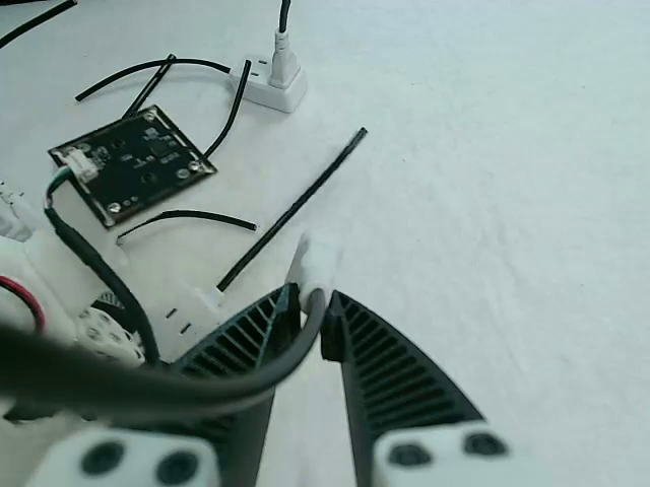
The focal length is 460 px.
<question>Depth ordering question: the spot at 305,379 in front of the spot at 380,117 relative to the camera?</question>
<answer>Yes</answer>
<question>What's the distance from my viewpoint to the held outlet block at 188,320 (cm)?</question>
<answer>~27.5cm</answer>
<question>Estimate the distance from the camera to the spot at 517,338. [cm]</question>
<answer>~25.3cm</answer>
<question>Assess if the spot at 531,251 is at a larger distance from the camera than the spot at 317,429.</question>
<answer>Yes</answer>
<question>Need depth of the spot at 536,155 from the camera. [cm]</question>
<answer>~31.0cm</answer>
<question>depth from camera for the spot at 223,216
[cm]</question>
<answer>~30.4cm</answer>
